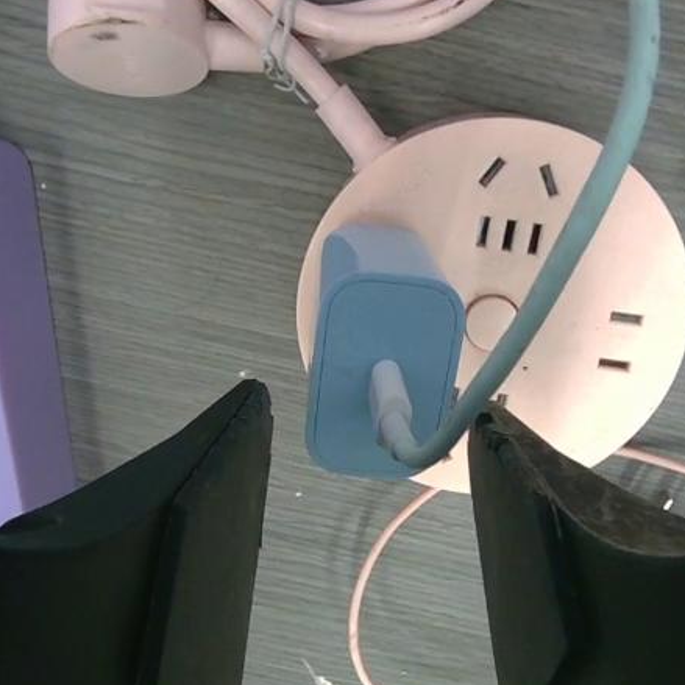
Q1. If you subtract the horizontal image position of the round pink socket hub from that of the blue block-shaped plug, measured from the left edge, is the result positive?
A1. no

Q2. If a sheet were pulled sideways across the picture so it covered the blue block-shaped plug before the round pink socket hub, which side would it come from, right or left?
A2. left

